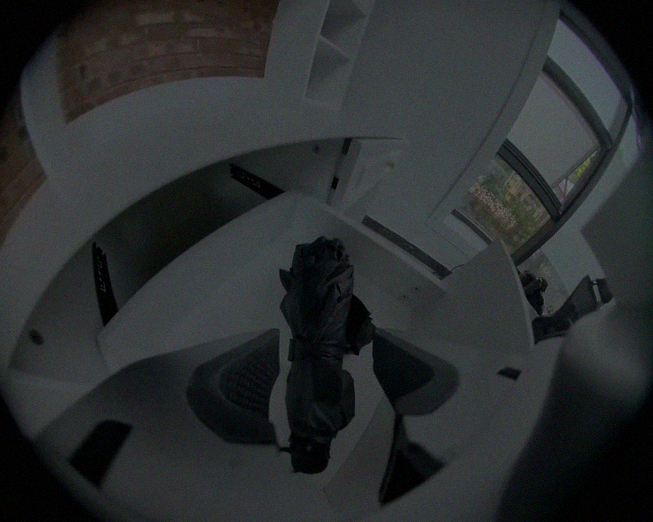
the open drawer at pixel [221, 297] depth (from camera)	19.5 cm
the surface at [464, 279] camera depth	17.3 cm
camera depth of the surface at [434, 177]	79.5 cm
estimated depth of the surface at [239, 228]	19.2 cm
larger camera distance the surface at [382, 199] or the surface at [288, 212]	the surface at [382, 199]
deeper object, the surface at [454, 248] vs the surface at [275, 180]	the surface at [454, 248]
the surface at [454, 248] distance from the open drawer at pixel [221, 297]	140.7 cm
